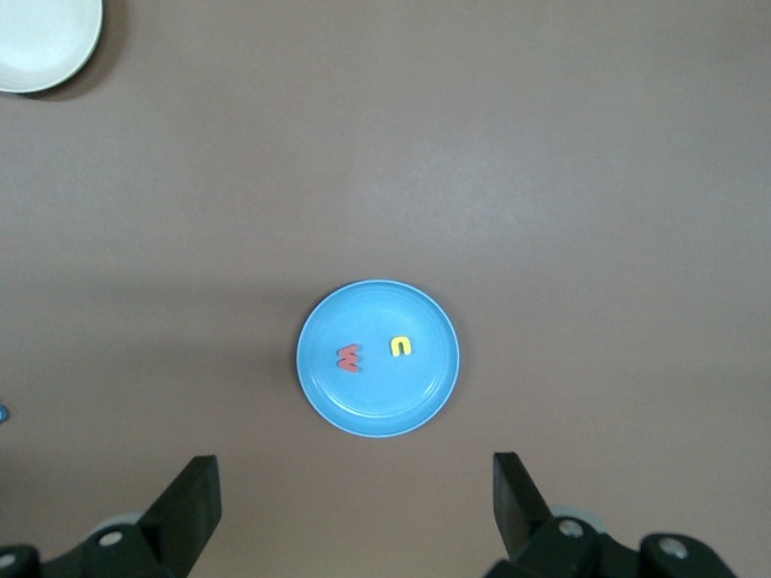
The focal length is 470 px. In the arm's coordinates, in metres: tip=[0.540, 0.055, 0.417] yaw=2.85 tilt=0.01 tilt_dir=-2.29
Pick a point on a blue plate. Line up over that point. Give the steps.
Blue plate: at (378, 352)
Where the gripper would land: (375, 302)
Error right in the picture ≈ 0.003 m
Error up in the picture ≈ -0.063 m
Picture right, in the arm's axes = (cos(yaw), sin(yaw)) = (cos(2.85), sin(2.85)) = (-0.958, 0.287)
Picture up, in the arm's axes = (-sin(yaw), cos(yaw)) = (-0.287, -0.958)
Move = error right · picture right + error up · picture up = 0.003 · (-0.958, 0.287) + (-0.063) · (-0.287, -0.958) = (0.015, 0.061) m
Goal = tip + move = (0.540, 0.055) + (0.015, 0.061) = (0.555, 0.116) m
Length of the move = √(0.015² + 0.061²) = 0.063 m
Already lined up (within 0.02 m)? 0.063 ≥ 0.02, so no
